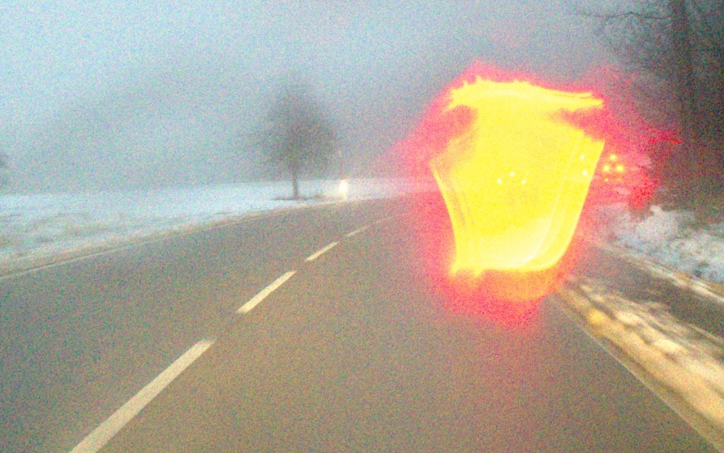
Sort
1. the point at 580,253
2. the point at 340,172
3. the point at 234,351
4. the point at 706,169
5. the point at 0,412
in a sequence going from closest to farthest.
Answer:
1. the point at 0,412
2. the point at 234,351
3. the point at 580,253
4. the point at 706,169
5. the point at 340,172

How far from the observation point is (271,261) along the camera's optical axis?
16.7 meters

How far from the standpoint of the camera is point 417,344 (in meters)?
9.28

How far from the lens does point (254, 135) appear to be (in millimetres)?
59974

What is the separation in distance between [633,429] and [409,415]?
1.38 meters

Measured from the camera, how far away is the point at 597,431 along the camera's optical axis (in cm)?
635

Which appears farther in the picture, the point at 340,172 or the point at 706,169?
the point at 340,172

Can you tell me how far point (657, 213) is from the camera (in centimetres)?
2954

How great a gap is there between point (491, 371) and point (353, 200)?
1581 inches

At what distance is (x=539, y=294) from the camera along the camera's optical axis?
13.2 m

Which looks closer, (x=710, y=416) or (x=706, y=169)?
(x=710, y=416)

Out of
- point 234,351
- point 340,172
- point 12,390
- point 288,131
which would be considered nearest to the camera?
point 12,390

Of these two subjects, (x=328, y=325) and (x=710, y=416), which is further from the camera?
(x=328, y=325)

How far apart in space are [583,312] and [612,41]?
99.9 feet

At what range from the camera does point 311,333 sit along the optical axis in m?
9.68

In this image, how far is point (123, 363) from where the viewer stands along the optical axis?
26.5ft

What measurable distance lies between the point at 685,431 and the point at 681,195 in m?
25.5

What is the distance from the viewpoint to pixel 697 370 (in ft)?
25.9

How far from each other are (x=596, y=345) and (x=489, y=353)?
1.06 metres

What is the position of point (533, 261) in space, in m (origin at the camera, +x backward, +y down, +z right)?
(-18.29, 0.58, 2.99)

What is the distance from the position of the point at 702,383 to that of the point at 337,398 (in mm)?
2688

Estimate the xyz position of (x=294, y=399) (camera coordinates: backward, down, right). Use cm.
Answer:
(-696, 108, -44)

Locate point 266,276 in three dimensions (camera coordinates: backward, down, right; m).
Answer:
(-14.45, 0.64, -1.30)
